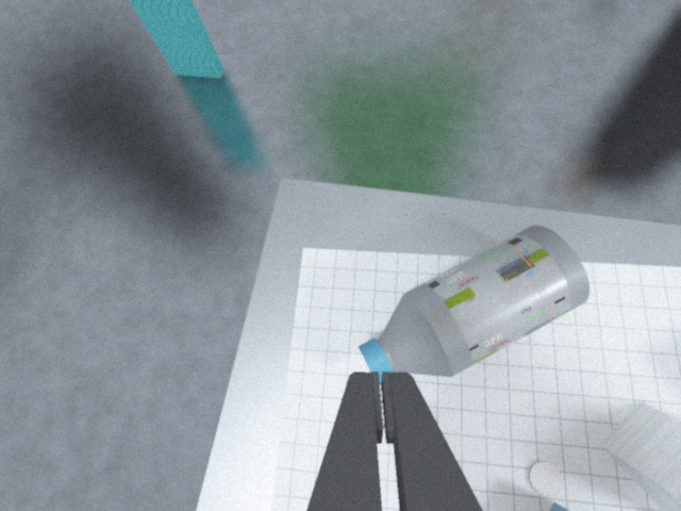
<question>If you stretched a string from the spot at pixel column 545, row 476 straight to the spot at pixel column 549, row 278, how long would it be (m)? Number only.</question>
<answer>0.14</answer>
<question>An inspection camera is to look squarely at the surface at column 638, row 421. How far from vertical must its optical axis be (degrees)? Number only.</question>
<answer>49</answer>
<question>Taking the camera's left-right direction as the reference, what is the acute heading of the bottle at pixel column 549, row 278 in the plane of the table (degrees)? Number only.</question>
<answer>27</answer>
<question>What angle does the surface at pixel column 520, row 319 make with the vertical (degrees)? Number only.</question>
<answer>46</answer>
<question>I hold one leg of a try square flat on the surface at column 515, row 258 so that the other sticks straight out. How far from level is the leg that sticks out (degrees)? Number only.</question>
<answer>66</answer>
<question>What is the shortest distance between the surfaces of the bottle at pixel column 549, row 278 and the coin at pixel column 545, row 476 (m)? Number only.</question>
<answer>0.08</answer>
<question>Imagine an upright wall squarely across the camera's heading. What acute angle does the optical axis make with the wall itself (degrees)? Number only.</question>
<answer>20</answer>
